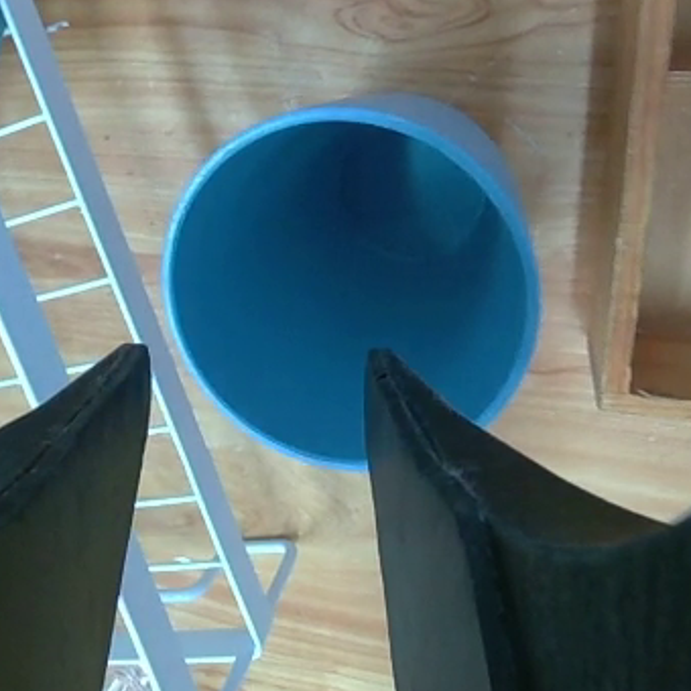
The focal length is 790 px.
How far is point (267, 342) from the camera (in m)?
0.197
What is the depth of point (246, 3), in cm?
25.1
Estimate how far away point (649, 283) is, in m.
0.240
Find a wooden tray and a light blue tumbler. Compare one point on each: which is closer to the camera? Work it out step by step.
Wooden tray: pixel (641, 88), depth ≈ 18.4 cm
Light blue tumbler: pixel (346, 281), depth ≈ 24.4 cm
Compare the depths: 18.4 < 24.4
Answer: wooden tray
